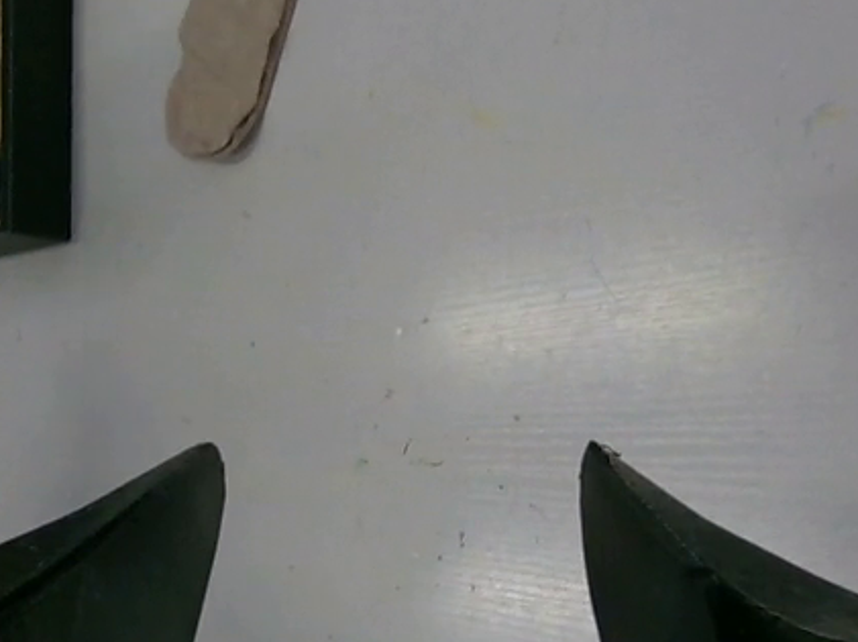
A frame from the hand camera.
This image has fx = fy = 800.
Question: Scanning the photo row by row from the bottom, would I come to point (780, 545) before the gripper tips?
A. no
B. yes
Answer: B. yes

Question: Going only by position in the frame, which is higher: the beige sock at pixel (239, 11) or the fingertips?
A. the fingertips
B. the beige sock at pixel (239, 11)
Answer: B. the beige sock at pixel (239, 11)

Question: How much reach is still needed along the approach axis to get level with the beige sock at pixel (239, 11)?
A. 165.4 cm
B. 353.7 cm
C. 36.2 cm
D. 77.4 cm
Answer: C. 36.2 cm

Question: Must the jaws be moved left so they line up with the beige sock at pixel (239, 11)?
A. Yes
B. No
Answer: A. Yes

